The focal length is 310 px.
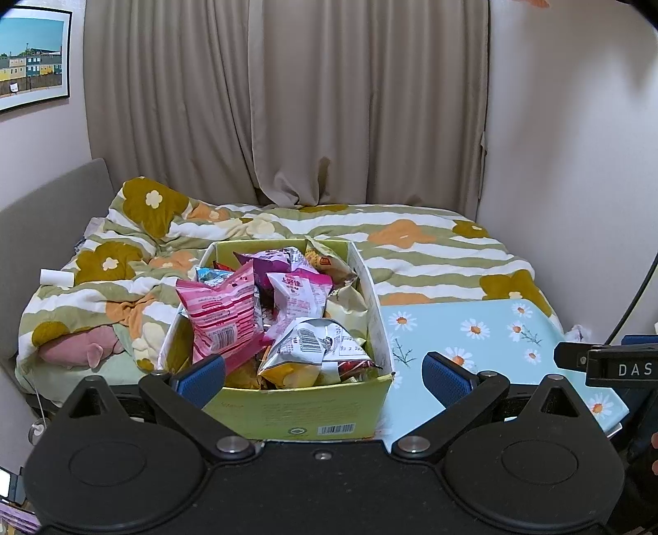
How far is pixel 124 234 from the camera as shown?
1.068 meters

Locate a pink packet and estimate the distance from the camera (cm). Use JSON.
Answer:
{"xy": [222, 313], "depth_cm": 28.0}

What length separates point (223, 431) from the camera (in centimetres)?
6.5

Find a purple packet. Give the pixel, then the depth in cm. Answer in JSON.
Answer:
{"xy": [272, 259], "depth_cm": 39.0}

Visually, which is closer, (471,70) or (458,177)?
(471,70)

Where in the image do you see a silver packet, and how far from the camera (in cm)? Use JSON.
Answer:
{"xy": [317, 346], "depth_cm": 28.8}

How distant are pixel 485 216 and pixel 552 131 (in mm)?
676

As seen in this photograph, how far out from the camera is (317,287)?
0.395 meters

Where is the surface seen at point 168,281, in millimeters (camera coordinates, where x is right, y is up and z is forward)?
(-469, 12, 846)

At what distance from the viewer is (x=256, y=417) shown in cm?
28.9

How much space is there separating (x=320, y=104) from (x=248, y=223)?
2.152 ft

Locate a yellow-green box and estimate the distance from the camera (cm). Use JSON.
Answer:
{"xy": [296, 416], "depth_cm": 29.3}

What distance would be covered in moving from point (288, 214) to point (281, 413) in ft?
3.704

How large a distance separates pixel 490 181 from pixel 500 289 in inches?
31.98

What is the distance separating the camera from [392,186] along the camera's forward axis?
1572 millimetres

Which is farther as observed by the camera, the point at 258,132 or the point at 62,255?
the point at 258,132

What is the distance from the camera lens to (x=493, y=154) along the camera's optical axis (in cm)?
132.8

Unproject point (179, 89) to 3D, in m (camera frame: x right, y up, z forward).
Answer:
(-0.707, 0.969, 1.162)

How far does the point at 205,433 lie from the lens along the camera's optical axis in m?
0.063

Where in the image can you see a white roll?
[58, 278]

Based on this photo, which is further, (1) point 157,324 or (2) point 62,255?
(2) point 62,255

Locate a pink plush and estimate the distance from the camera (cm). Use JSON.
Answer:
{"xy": [78, 350], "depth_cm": 63.2}

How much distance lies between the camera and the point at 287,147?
1363mm
